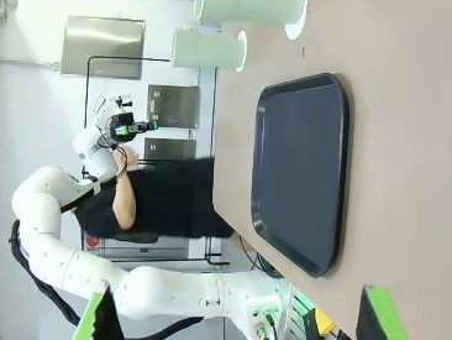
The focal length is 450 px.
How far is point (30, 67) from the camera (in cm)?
391.5
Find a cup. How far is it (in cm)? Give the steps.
Location: (206, 51)
Endpoints: (208, 67), (209, 34)
Apparent size = √((209 - 208)² + (67 - 34)²) = 33 px
Actual size ≈ 7.4 cm
Depth = focal length × actual size / apparent size = 450 × 7.4 / 33 = 100.9 cm
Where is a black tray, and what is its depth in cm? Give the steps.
Location: (299, 162)
Endpoints: (293, 261), (305, 78)
Apparent size = √((305 - 293)² + (261 - 78)²) = 183 px
Actual size ≈ 26.4 cm
Depth = focal length × actual size / apparent size = 450 × 26.4 / 183 = 64.9 cm
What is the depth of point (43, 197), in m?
1.084
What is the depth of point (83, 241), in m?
4.330
